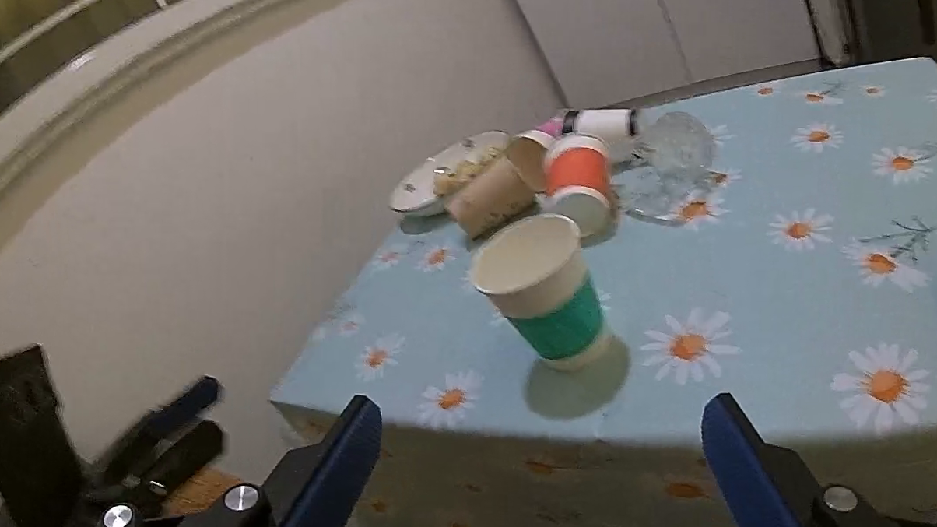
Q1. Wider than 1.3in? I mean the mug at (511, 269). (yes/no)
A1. Yes.

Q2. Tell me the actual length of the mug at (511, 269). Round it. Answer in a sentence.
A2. My estimate is 4in.

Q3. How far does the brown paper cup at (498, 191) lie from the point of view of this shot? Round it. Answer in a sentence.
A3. It's 20in away.

